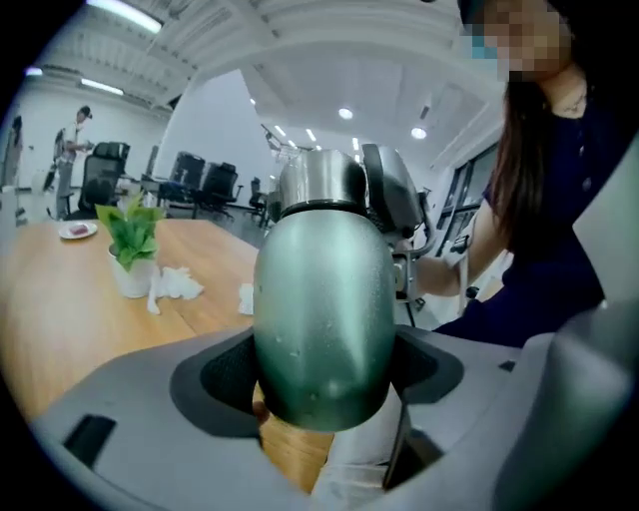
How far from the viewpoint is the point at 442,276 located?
8.44 inches

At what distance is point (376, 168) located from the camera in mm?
80
